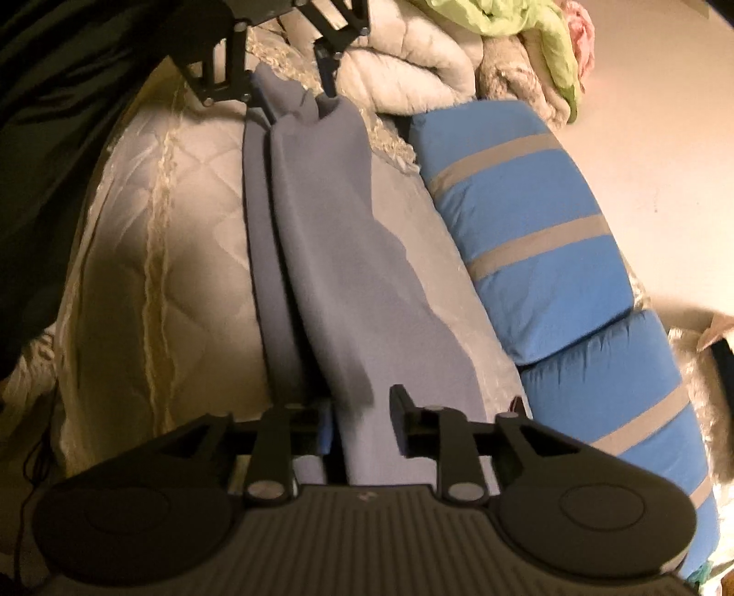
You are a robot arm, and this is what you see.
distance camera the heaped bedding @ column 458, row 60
58.0cm
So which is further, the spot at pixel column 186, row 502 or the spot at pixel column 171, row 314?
the spot at pixel column 171, row 314
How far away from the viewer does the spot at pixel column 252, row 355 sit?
16.5cm
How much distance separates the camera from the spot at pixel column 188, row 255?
16.6cm
